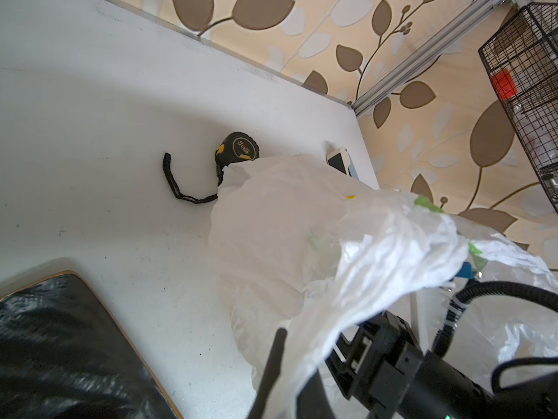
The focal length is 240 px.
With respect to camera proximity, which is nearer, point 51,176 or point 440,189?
point 51,176

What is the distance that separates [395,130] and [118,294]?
2.454ft

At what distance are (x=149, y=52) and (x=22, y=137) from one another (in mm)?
199

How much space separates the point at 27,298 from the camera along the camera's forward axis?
0.652 feet

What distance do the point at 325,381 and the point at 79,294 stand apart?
26.4cm

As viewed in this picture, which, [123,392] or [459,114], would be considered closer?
[123,392]

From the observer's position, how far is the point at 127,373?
8.60 inches

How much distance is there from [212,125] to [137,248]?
0.687ft

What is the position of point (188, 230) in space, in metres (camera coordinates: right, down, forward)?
(-0.114, 0.025, 0.308)

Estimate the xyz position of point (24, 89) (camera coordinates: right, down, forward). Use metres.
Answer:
(-0.262, -0.116, 0.259)

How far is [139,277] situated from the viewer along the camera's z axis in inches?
10.33

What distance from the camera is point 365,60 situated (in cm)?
59.9

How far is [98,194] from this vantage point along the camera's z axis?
266mm

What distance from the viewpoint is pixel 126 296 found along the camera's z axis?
0.25 meters

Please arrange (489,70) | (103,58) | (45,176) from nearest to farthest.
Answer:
(45,176), (103,58), (489,70)

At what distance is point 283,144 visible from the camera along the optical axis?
1.550 ft

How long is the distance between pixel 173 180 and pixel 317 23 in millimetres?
422

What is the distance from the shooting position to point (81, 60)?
0.30 meters

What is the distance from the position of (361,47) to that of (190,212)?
21.41 inches

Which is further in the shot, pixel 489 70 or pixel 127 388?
pixel 489 70

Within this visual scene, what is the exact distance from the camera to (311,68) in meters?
0.58

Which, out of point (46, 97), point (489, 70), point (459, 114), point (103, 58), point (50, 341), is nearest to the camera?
point (50, 341)

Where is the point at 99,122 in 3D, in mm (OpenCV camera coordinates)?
(-210, -96, 290)
